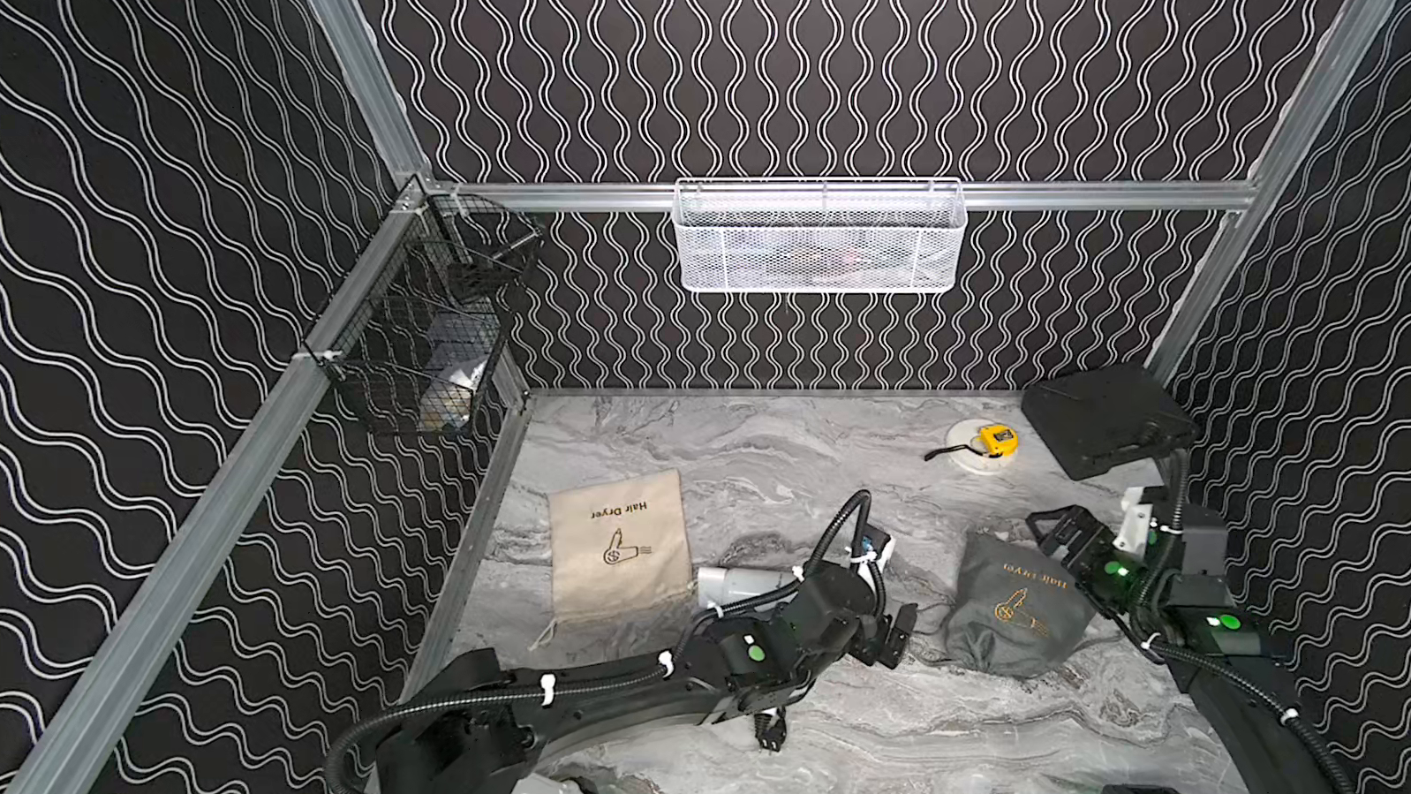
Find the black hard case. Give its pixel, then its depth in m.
(1083, 420), 1.132 m
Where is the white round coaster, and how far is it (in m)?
(965, 432), 1.168 m
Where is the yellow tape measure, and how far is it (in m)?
(1000, 440), 1.126 m
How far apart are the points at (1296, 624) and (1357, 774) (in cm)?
18.2
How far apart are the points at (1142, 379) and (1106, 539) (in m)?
0.600
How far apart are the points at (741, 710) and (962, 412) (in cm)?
78.4
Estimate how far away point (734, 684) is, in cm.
55.2
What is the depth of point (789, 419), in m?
1.194
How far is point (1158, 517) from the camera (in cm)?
62.4
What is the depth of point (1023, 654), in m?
0.839
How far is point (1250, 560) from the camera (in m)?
0.977
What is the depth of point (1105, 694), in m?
0.879
